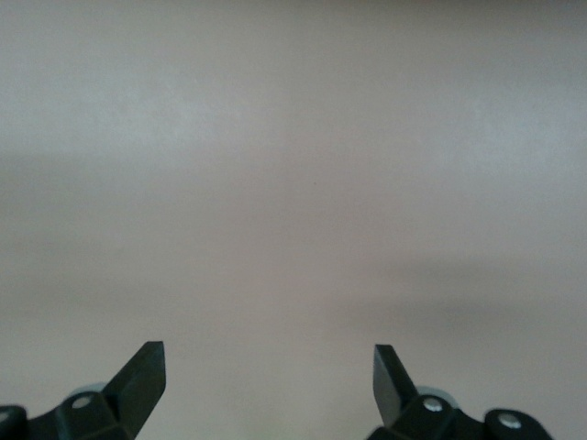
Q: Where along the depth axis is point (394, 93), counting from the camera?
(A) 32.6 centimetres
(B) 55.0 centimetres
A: (B)
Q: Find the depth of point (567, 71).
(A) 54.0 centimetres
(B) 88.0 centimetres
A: (A)
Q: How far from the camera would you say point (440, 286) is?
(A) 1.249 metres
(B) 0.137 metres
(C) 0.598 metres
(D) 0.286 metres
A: (C)
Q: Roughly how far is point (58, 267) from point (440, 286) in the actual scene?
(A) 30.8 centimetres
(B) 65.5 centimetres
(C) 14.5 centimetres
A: (B)
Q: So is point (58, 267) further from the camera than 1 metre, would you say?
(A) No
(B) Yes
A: (A)
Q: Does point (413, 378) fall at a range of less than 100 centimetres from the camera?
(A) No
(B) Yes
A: (B)
